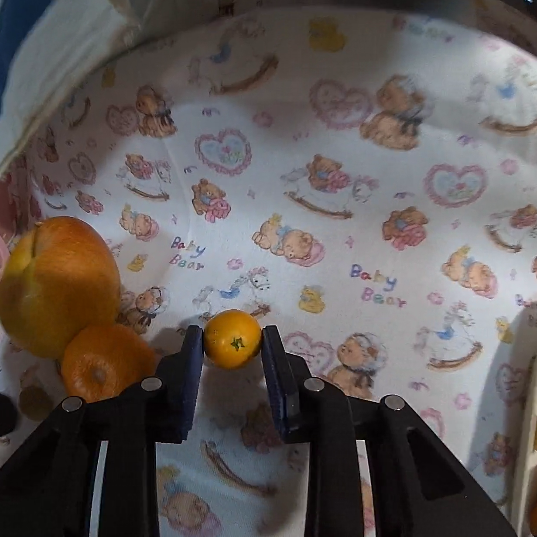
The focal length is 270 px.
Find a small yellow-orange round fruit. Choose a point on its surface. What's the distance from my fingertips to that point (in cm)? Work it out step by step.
Where the fingertips would meet: at (234, 337), depth: about 12.9 cm
Small yellow-orange round fruit: at (233, 333), depth: about 10.9 cm
Ahead = object depth - fingertip depth = 10.9 - 12.9 = -2.0 cm
Right of the fingertips: about -0.1 cm
Down from the fingertips: about -0.8 cm
Distance = sqrt(ahead^2 + right^2 + down^2) = sqrt((-2.0)^2 + (-0.1)^2 + (-0.8)^2) = 2.2 cm
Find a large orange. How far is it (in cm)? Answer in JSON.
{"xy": [104, 358], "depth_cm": 10.3}
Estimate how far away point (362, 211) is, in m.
0.141
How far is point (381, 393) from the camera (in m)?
0.103
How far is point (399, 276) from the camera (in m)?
0.141
